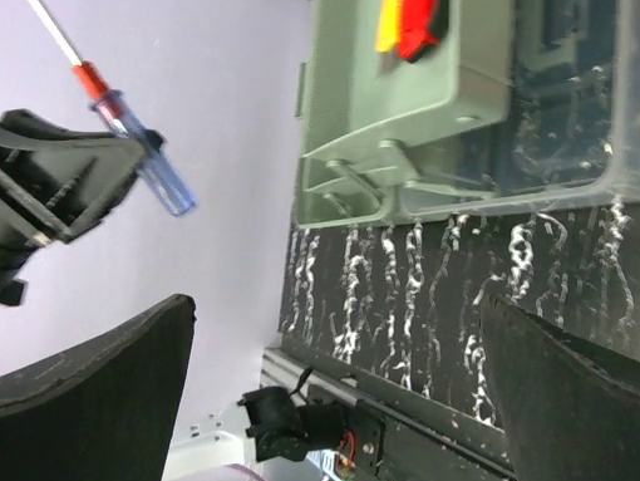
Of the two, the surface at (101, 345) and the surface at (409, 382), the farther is the surface at (409, 382).
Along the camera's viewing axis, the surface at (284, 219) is 99.1 centimeters out.
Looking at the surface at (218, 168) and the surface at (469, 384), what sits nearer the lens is the surface at (469, 384).
